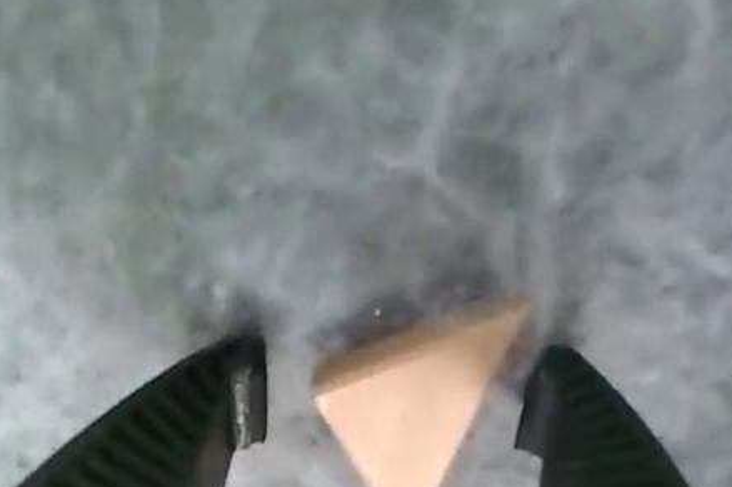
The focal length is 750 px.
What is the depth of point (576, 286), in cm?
11.1
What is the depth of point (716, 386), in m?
0.117
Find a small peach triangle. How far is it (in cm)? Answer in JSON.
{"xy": [412, 416], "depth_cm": 11.4}
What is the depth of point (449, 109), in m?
0.101
